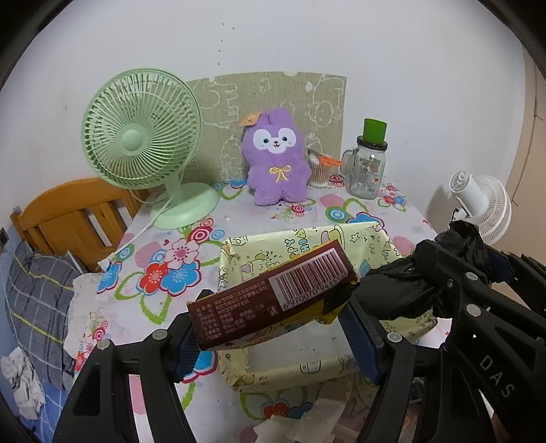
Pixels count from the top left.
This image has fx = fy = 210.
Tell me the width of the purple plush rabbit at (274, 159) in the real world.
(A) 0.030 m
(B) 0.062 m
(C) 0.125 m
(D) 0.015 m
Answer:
C
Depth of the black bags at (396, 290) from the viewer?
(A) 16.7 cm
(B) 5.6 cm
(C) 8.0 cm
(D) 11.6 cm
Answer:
D
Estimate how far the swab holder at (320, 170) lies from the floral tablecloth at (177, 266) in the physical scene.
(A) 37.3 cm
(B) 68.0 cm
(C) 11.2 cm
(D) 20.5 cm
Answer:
A
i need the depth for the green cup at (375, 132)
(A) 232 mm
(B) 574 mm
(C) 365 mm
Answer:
C
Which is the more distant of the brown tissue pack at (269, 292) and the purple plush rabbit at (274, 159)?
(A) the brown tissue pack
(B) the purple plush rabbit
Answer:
B
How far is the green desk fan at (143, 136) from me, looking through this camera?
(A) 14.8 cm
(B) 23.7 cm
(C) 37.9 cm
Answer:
B
